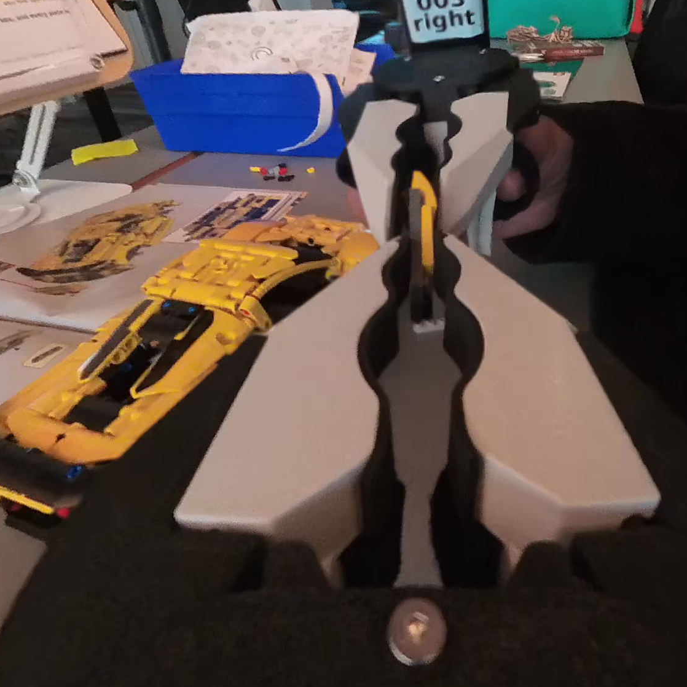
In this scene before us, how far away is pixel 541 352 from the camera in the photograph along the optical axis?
0.087 metres

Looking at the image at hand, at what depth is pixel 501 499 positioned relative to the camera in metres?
0.069

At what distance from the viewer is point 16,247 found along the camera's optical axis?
1.473 ft

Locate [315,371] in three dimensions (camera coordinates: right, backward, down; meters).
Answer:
(-0.004, -0.090, 0.004)

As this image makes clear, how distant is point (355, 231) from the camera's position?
36.7 cm

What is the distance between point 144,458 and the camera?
8.0 centimetres

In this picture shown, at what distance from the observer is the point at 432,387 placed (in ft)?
0.942

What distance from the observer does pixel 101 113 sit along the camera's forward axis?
7.721ft

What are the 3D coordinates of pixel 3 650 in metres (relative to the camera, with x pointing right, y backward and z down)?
(-0.034, -0.063, 0.031)

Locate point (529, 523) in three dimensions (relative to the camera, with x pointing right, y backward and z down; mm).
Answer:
(26, -67, 24)

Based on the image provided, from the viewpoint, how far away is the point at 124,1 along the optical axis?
1820 millimetres

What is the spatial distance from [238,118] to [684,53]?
44.20 inches

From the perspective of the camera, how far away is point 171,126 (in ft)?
2.196
